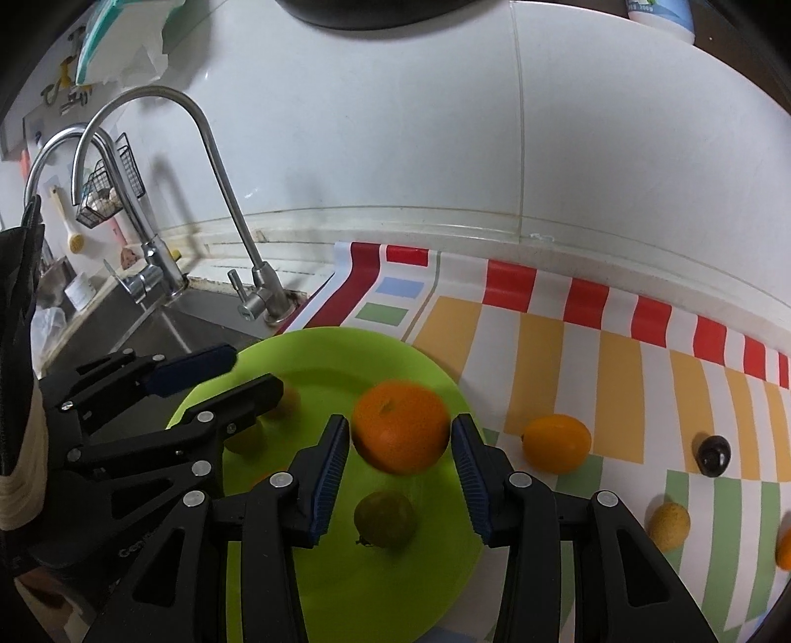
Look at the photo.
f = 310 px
### With a barrier placed midway between the large orange at pixel column 401, row 425 and the yellow-orange fruit at pixel column 556, row 442, which side of it in the image, right or left, would the arm reach to grab the large orange at pixel column 401, row 425?
Left.

### If a visual-servo error is the large orange at pixel column 401, row 425's pixel position minus the yellow-orange fruit at pixel column 556, row 442's, does the x part of that error point left or right?
Left.

